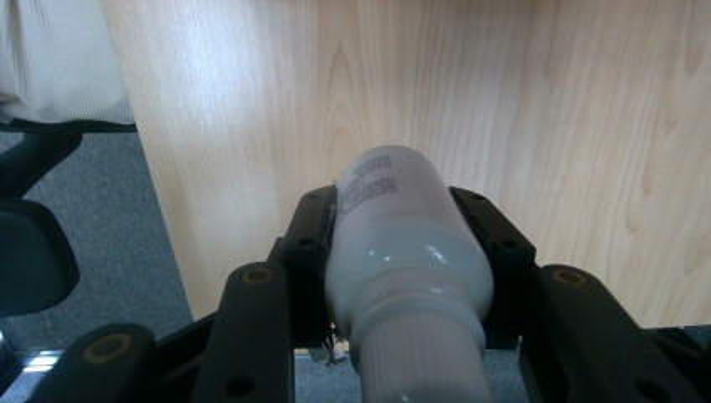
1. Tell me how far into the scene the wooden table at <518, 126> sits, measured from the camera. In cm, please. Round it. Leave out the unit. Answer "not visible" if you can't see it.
24
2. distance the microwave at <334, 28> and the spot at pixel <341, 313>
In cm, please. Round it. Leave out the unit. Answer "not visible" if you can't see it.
not visible
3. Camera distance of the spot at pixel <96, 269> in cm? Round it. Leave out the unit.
95
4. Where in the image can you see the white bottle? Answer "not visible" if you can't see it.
<403, 244>
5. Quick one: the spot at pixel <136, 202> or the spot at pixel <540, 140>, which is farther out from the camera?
spot at pixel <136, 202>
